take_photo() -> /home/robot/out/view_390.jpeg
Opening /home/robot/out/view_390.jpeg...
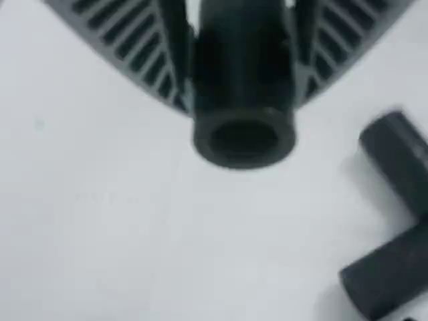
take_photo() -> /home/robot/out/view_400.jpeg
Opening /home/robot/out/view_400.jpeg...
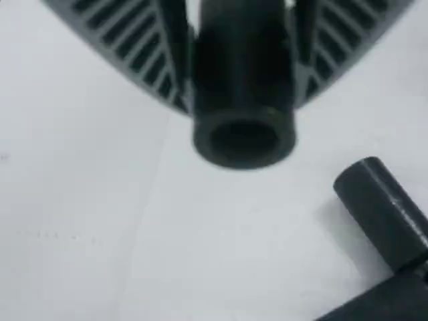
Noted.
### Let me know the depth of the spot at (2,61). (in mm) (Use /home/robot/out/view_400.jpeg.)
194 mm

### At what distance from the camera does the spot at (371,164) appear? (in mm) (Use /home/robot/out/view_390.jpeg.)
221 mm

